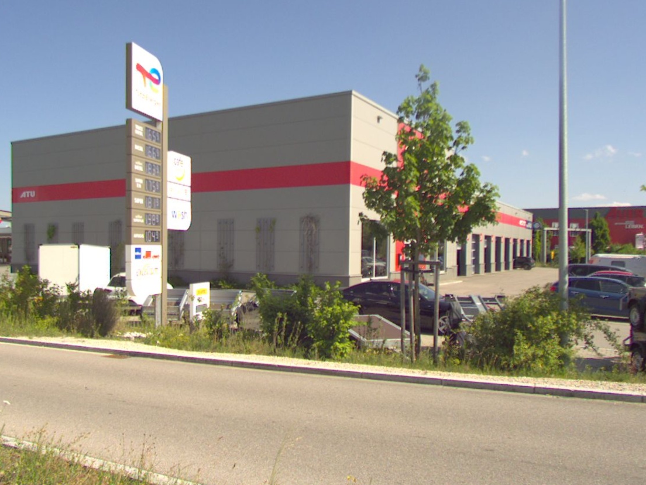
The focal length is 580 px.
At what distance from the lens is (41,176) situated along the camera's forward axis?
3622cm

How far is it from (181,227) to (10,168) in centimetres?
2951

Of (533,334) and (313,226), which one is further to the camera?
(313,226)

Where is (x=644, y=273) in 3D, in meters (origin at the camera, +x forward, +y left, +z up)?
(39.21, -19.81, -1.93)

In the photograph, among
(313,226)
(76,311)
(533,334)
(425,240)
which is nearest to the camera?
(533,334)

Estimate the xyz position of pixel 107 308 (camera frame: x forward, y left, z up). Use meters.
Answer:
(14.04, 5.39, -1.59)

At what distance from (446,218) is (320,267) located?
16.6m

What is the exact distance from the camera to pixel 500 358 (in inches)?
389

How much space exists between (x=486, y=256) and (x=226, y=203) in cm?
3729

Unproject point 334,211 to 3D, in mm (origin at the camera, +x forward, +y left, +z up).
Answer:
(26928, -480, 1375)

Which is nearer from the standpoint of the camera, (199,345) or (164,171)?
(199,345)

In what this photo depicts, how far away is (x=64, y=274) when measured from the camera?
1989 cm

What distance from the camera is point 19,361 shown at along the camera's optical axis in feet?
30.0

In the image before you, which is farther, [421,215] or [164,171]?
[164,171]

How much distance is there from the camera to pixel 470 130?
10919mm

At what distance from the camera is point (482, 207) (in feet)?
35.3

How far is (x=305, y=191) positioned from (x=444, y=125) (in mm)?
17058

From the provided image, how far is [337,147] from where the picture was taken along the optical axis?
26.9m

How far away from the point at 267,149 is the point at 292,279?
247 inches

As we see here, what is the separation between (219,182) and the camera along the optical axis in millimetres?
29842

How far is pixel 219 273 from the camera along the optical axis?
1164 inches

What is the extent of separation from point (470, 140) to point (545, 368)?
4.17m

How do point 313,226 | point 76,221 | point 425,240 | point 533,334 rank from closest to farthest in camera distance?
point 533,334, point 425,240, point 313,226, point 76,221
